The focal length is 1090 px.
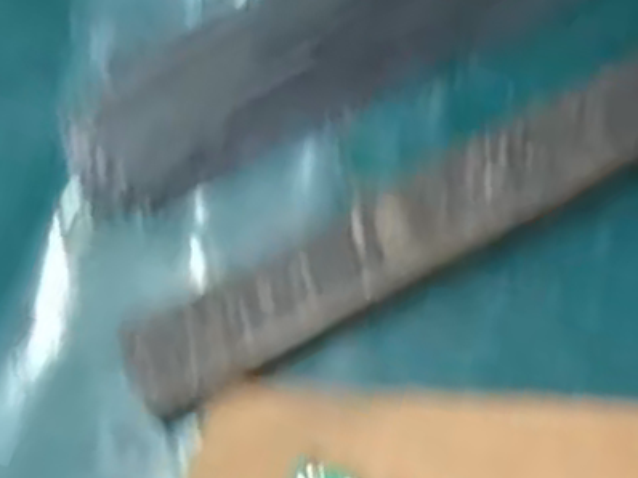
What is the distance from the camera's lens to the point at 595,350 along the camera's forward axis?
318mm

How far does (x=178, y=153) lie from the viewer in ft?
1.186

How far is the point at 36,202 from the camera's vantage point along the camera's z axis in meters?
0.355

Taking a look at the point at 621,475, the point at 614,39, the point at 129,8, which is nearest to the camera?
the point at 621,475

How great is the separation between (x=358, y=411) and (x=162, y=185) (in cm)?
9.9

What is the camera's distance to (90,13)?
0.388 m

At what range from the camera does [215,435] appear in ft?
1.048

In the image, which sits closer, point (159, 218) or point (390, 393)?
point (390, 393)

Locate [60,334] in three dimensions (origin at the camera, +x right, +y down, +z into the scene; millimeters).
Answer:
(-77, 28, 337)

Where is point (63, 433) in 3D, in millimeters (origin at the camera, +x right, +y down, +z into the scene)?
(-74, 57, 329)

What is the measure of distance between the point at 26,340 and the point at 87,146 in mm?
67

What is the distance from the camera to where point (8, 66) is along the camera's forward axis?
0.382 metres

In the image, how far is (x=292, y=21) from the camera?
372mm

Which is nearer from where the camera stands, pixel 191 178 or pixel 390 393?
pixel 390 393

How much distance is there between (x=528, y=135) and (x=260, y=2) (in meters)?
0.107

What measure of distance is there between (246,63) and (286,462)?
13.6 cm

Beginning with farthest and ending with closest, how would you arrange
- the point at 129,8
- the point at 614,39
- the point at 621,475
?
the point at 129,8
the point at 614,39
the point at 621,475

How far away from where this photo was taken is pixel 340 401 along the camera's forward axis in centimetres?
31.9

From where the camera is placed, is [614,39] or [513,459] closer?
[513,459]

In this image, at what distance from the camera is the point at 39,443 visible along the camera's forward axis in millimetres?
329

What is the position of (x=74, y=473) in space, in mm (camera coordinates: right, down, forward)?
(-70, 67, 325)

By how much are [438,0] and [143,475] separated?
0.178m

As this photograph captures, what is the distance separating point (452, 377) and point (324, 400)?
0.125ft
